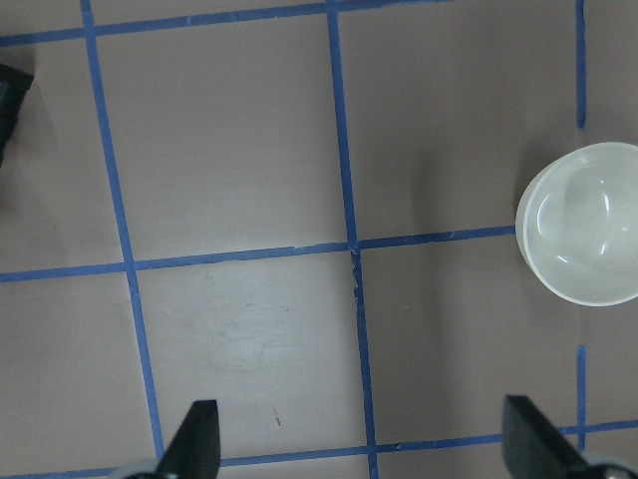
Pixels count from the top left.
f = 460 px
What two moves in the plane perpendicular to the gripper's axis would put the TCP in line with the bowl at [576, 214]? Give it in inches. It's 10.0 in to the right and 1.9 in up.
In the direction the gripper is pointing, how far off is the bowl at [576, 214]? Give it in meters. I'd say 0.335 m.
